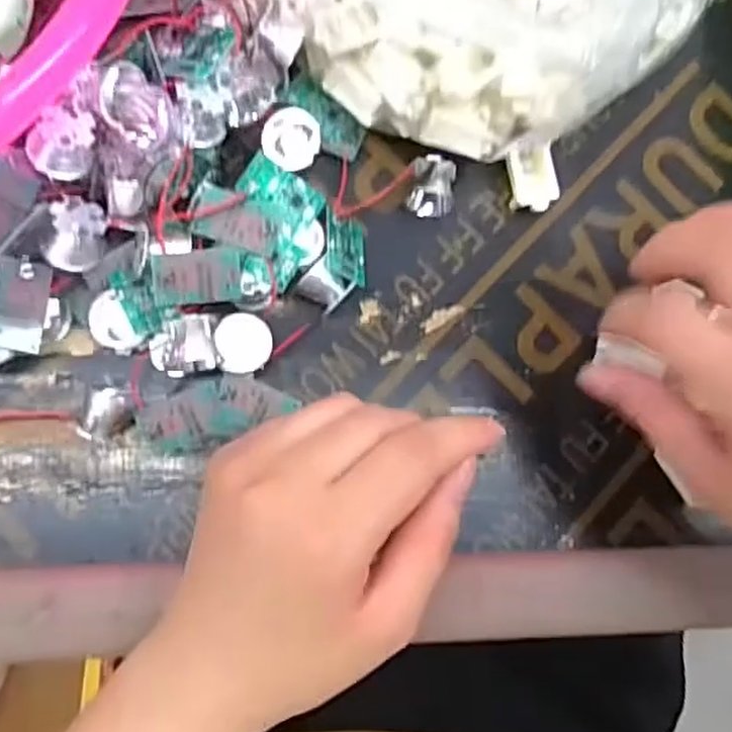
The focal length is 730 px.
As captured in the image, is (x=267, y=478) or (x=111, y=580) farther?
(x=111, y=580)

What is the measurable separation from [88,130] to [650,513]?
0.874ft

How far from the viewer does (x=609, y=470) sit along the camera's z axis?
1.024 ft

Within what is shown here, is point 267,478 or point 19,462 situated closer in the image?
point 267,478

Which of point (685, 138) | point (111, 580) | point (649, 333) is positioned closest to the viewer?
point (649, 333)

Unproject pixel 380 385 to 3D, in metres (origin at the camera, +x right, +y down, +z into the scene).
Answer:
(0.006, 0.008, 0.303)

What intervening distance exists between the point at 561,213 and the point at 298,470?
0.182 metres

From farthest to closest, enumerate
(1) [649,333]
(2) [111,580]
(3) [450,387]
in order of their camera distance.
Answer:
1. (3) [450,387]
2. (2) [111,580]
3. (1) [649,333]

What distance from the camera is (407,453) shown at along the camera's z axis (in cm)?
21.9

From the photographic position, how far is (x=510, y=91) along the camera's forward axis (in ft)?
0.973

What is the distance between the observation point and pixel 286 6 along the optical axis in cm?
29.0

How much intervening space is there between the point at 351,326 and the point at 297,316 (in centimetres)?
2.3

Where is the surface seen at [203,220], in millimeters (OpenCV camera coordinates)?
(-62, -55, 277)

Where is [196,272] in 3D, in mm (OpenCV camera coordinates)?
(-63, -35, 273)

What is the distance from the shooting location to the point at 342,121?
311mm

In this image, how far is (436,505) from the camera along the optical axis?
0.227 metres

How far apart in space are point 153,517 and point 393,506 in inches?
4.55

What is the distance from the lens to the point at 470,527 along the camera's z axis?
0.301 metres

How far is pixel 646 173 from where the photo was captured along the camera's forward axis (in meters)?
0.335

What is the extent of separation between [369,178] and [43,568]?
7.99 inches

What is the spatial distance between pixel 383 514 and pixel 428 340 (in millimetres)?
115

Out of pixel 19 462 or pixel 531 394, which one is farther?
pixel 531 394

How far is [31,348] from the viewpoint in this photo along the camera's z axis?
267 mm
